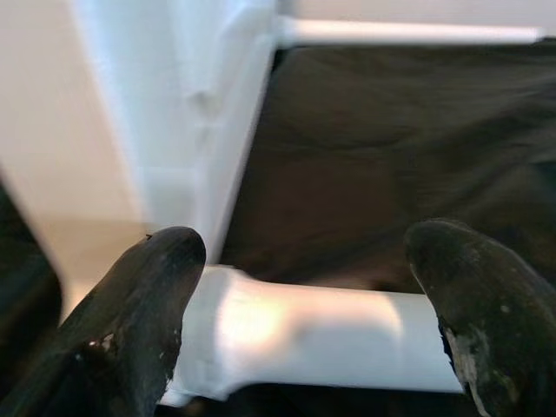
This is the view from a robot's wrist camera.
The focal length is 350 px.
how much further is the spot at pixel x=274, y=303 than the spot at pixel x=441, y=268 from the cam
(Unit: centimetres) Number only.
4.0

How far does the spot at pixel x=168, y=312 lie from the point of view of this shot? (Unit: centimetres) Number only.
7.5

What's the range from the camera to the spot at pixel x=453, y=359? (Unit: centimetres) Number only.
7.7

If you measured straight from the spot at pixel x=112, y=377 to the spot at pixel x=453, y=359 with a ruler, what would you get? (Unit: centimetres) Number only.
7.0

Where along the depth axis is the spot at pixel x=178, y=304, counting from the camera? (Unit: centimetres) Number only.
8.3

If you stretched a string from the spot at pixel x=274, y=303 straight to the spot at pixel x=441, y=268, how long would it be? (Unit: centimetres) Number only.
6.1

Tell me the distance from the viewpoint to the spot at pixel x=149, y=373. (Unit: centimetres) Number only.
6.8

How far is the spot at pixel x=149, y=373 from the spot at pixel x=178, y=304? (Unit: centimetres) Number only.
1.8

